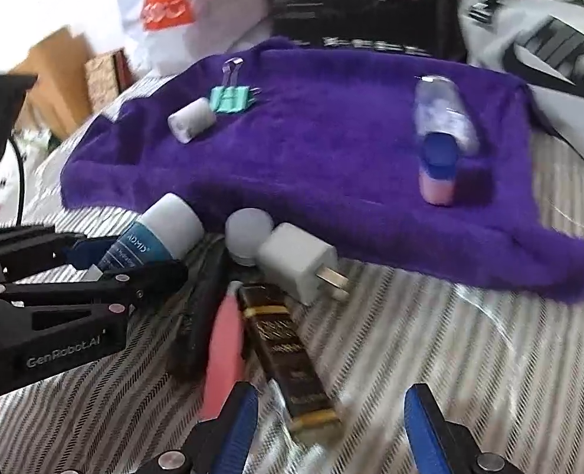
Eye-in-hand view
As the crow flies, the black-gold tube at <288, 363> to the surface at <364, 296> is 53 millimetres.
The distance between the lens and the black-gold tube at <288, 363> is 141 millimetres.
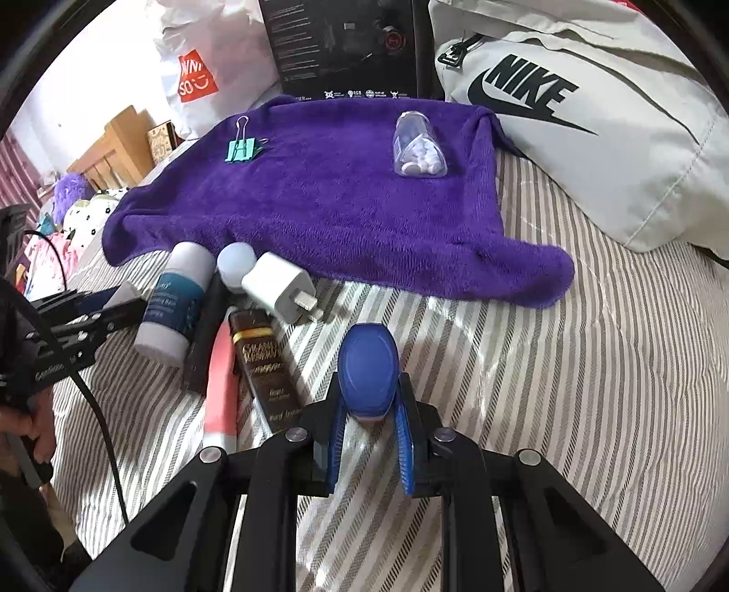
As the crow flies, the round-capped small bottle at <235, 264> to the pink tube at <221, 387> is 66 millimetres.
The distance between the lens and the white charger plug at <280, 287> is 130 millimetres.
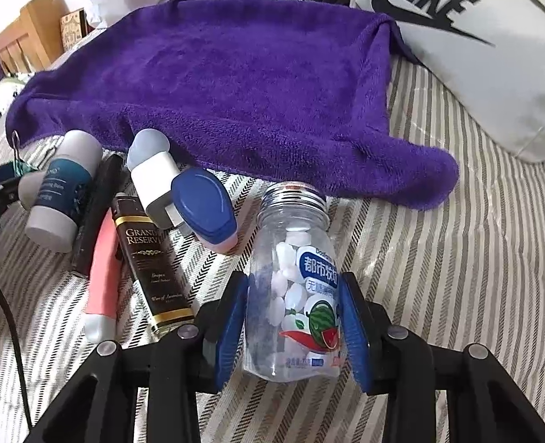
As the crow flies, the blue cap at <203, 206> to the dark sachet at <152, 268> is 41 millimetres.
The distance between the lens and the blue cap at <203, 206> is 110 millimetres.
